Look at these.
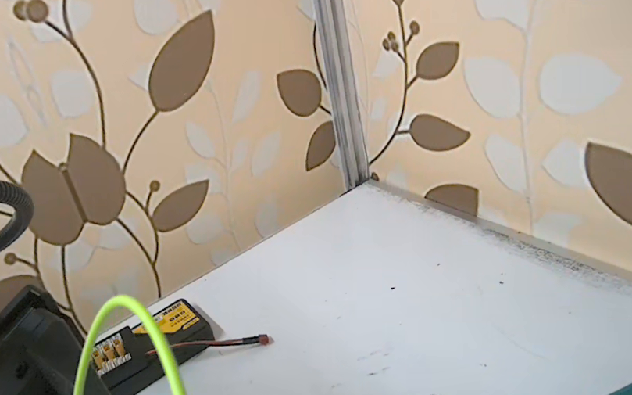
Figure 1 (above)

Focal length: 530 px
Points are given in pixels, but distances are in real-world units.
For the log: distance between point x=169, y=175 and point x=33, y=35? Approx. 26.6 cm.
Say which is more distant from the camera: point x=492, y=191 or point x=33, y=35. Point x=492, y=191.
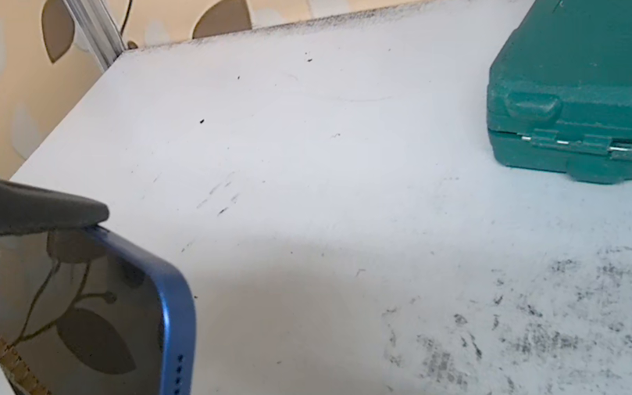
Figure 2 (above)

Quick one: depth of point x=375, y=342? Approx. 29.5 cm.
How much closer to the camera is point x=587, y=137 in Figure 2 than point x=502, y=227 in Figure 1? 43.5 cm.
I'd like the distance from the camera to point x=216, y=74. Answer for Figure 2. Approx. 58.5 cm.
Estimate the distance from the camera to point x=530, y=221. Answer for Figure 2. Approx. 33.1 cm.
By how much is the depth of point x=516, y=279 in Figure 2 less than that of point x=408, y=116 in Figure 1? 49.8 cm.
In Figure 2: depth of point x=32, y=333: Approx. 15.6 cm.
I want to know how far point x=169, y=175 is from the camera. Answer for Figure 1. Approx. 77.9 cm.
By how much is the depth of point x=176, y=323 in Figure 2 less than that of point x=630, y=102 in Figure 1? 46.4 cm.
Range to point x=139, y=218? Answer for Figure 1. Approx. 76.7 cm.
